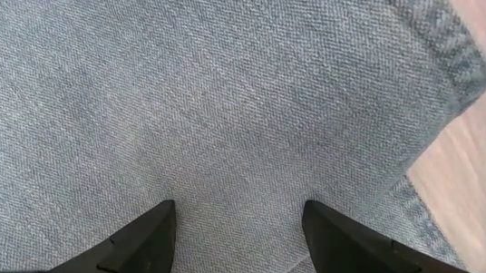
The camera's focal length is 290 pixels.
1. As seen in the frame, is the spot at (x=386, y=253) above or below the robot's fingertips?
Below
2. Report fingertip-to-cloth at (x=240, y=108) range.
About 39 mm
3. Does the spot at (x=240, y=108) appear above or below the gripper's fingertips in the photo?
Above
